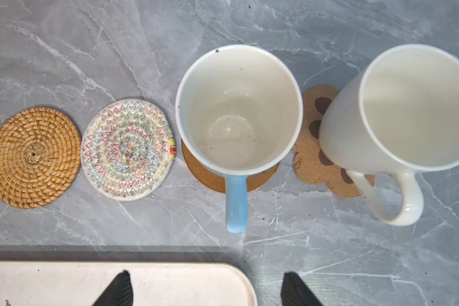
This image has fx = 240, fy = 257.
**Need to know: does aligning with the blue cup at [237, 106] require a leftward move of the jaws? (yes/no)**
No

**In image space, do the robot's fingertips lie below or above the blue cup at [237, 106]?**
Below.

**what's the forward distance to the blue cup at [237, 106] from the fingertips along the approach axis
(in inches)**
About 6.6 in.

